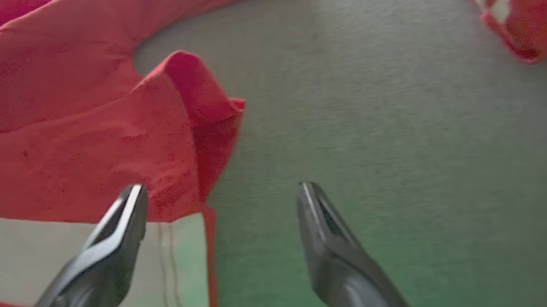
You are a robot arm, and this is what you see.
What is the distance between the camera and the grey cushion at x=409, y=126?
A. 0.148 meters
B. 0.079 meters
A.
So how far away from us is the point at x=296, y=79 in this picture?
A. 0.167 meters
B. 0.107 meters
A.
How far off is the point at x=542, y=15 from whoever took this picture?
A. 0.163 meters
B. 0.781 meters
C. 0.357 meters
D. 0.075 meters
A.
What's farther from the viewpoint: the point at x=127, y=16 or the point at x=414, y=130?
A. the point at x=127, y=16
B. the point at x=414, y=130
A.
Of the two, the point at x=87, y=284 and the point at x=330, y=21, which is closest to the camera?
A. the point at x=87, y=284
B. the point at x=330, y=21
A.
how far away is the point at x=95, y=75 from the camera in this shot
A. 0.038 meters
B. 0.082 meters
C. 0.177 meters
C.
